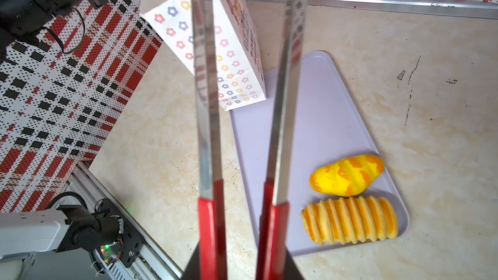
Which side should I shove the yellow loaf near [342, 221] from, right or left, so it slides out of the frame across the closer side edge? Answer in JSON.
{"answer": "left"}
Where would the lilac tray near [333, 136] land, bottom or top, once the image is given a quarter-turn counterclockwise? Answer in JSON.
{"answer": "top"}
